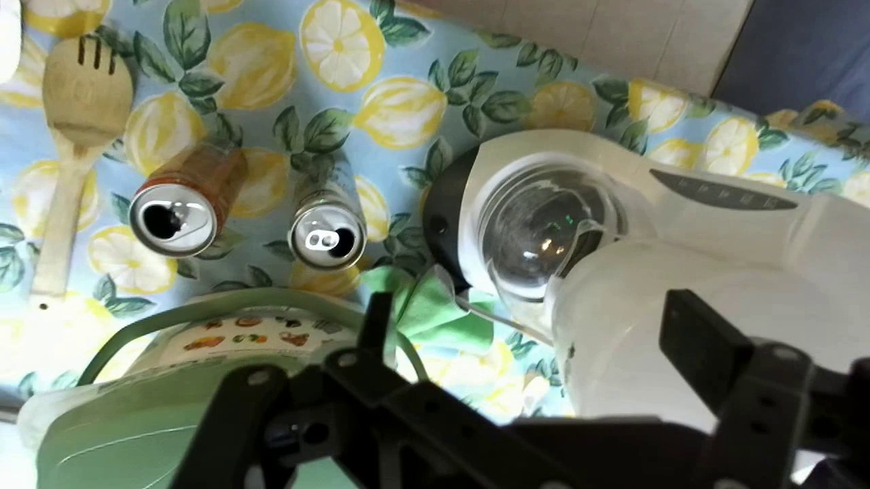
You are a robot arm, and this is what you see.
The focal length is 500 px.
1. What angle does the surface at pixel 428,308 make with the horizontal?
22°
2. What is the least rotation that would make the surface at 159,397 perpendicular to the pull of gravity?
63°
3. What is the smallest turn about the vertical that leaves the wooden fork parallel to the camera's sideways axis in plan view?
70°
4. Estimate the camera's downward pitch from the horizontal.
63°
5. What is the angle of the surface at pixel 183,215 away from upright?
85°
